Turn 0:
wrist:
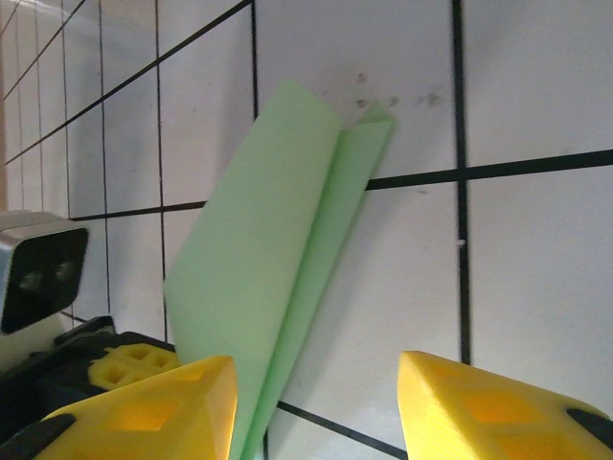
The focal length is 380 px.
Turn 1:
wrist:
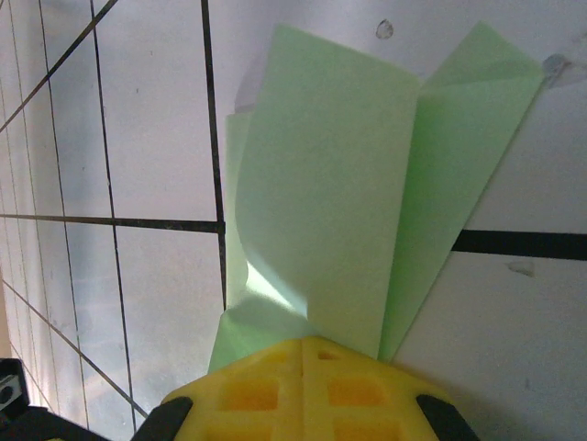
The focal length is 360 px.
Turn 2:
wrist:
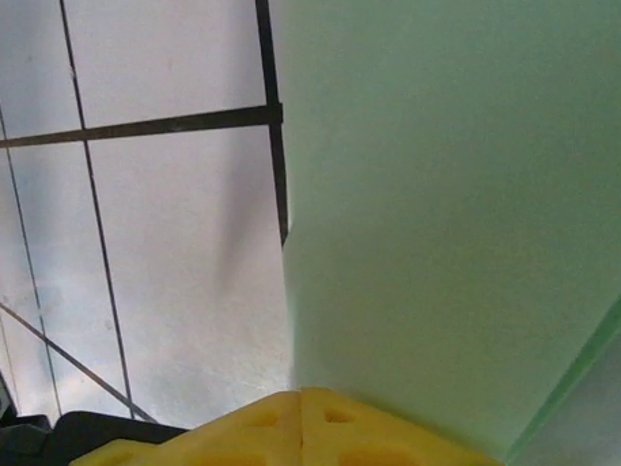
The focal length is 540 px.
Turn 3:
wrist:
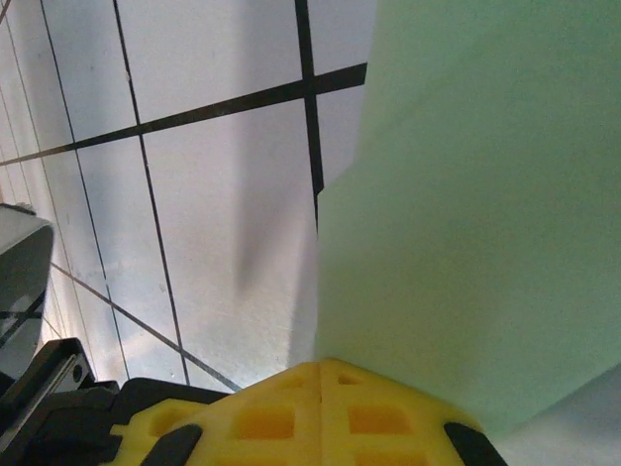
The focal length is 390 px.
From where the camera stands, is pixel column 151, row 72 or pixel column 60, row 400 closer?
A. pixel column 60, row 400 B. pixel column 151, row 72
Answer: A
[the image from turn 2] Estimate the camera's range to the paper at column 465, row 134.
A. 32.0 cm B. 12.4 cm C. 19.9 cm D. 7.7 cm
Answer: D
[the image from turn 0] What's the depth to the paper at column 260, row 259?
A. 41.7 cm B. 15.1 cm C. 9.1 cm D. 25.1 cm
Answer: B
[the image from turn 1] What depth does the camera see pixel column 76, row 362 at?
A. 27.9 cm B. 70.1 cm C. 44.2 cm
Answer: A
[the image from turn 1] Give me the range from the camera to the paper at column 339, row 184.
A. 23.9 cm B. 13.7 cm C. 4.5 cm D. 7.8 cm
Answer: D
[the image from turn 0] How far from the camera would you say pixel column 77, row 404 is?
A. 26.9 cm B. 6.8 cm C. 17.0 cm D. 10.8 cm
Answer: B
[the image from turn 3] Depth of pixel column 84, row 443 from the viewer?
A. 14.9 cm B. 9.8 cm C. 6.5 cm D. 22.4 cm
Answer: B
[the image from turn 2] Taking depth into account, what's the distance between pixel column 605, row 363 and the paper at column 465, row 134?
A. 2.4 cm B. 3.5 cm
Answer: B
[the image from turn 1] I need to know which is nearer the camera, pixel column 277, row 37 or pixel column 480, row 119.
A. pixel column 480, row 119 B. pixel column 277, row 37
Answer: A
